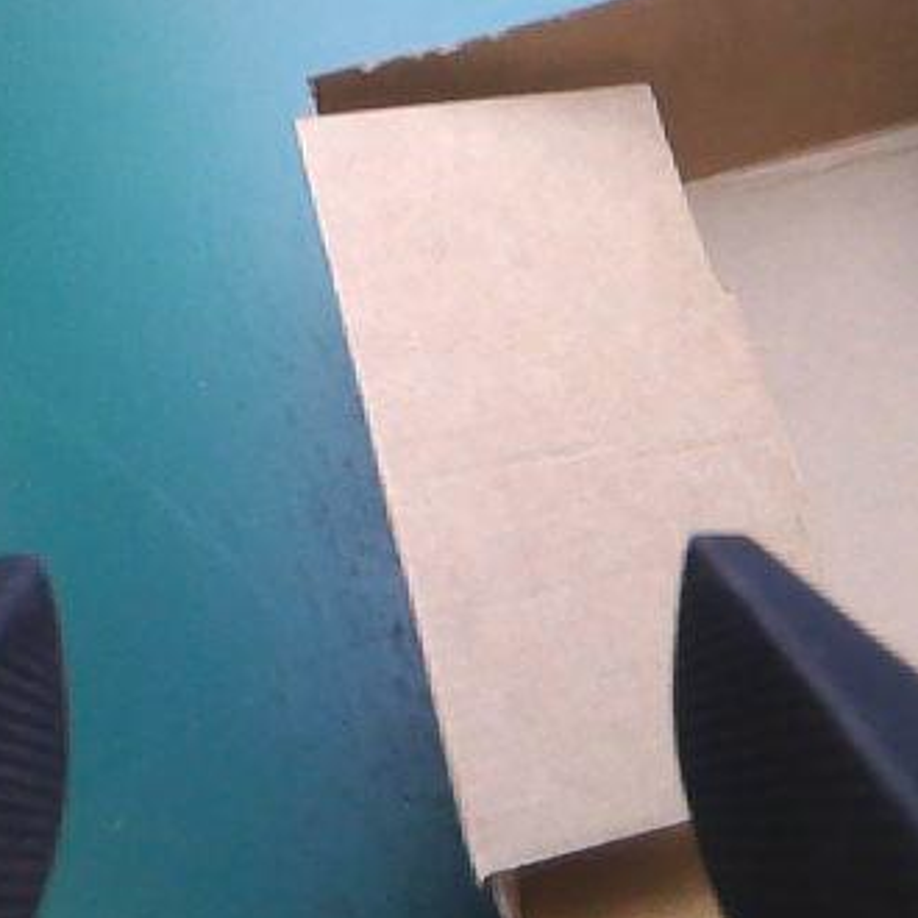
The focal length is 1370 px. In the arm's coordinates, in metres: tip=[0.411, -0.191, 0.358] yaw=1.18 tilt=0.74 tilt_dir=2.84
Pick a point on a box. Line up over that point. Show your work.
Box: at (844, 318)
Going straight down, the gripper lands at: (455, 762)
Offset right in the image ≈ 0.121 m
Offset up in the image ≈ 0.120 m
Image right, in the arm's axes = (cos(yaw), sin(yaw)) = (cos(1.18), sin(1.18)) = (0.381, 0.925)
Image up, in the arm's axes = (-sin(yaw), cos(yaw)) = (-0.925, 0.381)
Move = offset right * image right + offset up * image up = 0.121 * (0.381, 0.925) + 0.120 * (-0.925, 0.381) = (-0.065, 0.158) m
Goal = tip + move = (0.411, -0.191) + (-0.065, 0.158) = (0.346, -0.033) m
Length of the move = sqrt((-0.065)^2 + 0.158^2) = 0.171 m
Lined up already (within 0.02 m)? 0.171 >= 0.02, so no
